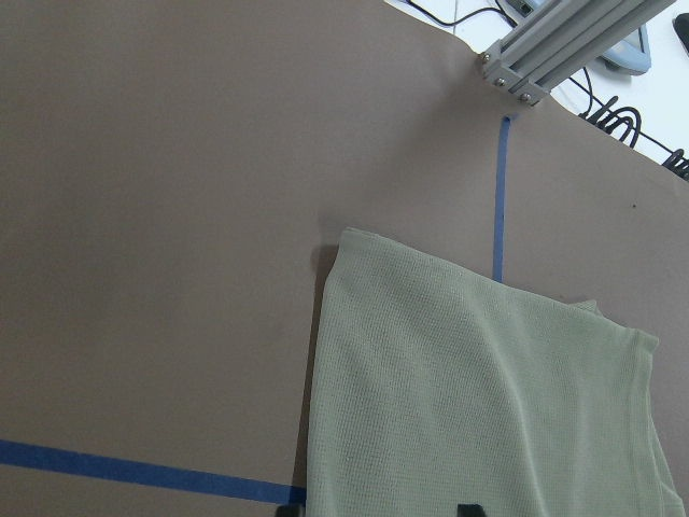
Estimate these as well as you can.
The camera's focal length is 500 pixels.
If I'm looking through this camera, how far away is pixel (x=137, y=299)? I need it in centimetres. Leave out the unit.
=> 27.3
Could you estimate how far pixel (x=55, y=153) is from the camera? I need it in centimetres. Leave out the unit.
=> 27.8
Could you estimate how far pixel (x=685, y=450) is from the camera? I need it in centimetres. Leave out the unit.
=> 45.2
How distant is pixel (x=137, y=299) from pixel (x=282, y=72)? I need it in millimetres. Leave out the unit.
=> 197
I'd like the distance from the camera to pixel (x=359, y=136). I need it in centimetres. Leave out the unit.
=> 38.3
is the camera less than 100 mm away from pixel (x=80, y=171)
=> No.
